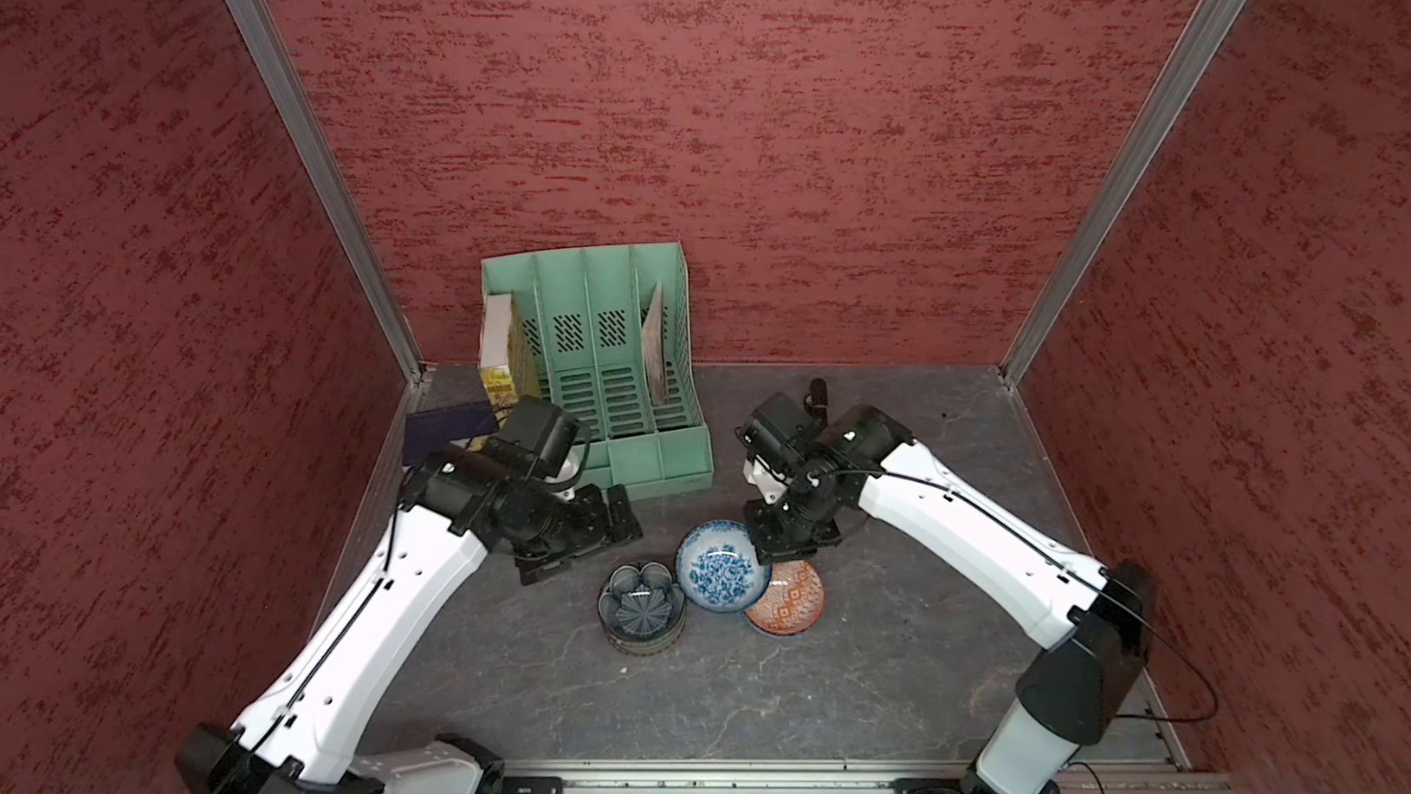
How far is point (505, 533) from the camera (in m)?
0.515
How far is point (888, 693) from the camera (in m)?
0.849
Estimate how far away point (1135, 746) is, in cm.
82.8
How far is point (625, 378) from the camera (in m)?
1.216
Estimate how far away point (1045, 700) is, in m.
0.483
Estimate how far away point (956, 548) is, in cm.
50.0
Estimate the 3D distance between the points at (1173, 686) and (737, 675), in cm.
60.3
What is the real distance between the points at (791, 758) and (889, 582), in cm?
29.8
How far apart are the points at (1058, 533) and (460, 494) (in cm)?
94.2
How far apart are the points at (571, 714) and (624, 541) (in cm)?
34.0
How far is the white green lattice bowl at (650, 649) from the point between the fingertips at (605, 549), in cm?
17.0
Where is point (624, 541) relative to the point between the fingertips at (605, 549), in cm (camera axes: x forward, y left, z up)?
-9.6, -3.3, 2.8
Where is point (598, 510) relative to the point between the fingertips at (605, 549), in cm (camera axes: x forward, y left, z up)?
-9.0, -0.5, 5.8
